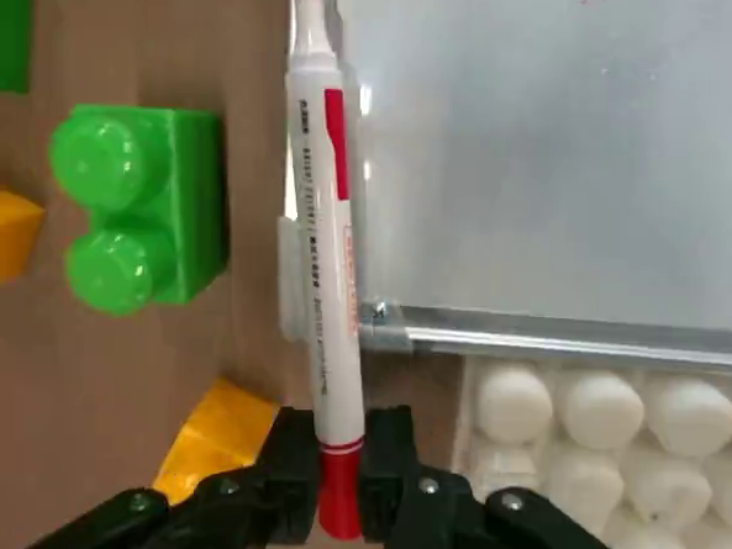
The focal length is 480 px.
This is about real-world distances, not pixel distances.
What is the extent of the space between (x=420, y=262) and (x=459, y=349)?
1.31 inches

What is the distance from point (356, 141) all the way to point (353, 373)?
0.244 feet

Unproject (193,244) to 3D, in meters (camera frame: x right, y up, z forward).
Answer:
(-0.058, 0.010, 0.163)

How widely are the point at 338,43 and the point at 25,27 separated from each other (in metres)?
0.115

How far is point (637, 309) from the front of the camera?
16.0 centimetres

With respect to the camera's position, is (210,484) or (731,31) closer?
(210,484)

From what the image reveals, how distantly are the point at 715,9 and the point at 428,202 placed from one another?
0.320 feet

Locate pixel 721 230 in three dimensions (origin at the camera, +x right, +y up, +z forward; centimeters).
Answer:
(11.5, 1.4, 15.1)

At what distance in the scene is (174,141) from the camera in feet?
0.477

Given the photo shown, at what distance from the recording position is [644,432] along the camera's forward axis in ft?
0.549

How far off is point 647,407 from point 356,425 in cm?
10.9

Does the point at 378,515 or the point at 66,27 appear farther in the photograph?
the point at 66,27

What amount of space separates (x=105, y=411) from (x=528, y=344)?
190 millimetres

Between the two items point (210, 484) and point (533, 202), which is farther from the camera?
point (533, 202)

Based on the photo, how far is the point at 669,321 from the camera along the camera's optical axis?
0.161m

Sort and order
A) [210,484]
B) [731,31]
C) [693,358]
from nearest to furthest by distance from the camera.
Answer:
[210,484]
[731,31]
[693,358]

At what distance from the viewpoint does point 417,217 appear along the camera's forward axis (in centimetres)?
15.7

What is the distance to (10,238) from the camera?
181 mm

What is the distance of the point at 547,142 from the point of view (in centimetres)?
14.8

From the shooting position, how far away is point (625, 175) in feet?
0.488

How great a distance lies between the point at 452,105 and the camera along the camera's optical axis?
0.482ft

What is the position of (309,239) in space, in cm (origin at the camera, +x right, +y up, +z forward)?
(-1.3, 0.8, 10.9)

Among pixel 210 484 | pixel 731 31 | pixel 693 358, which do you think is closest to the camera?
pixel 210 484
